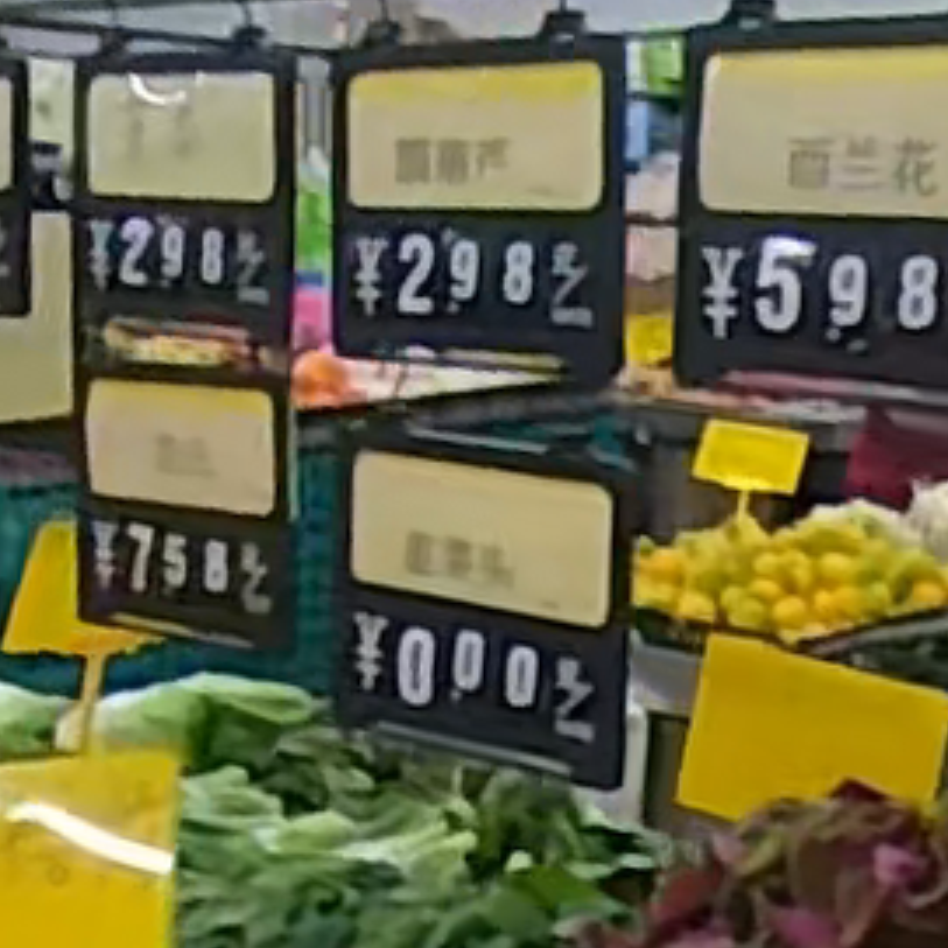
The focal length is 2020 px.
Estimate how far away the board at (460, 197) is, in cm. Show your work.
Endpoints: (576, 12), (576, 383)
Physical size ≈ 21.6 cm
Size in pixels = 383 - 12 = 371 px
Depth = focal length × physical size / size in pixels = 2020 × 21.6 / 371 = 117.6 cm
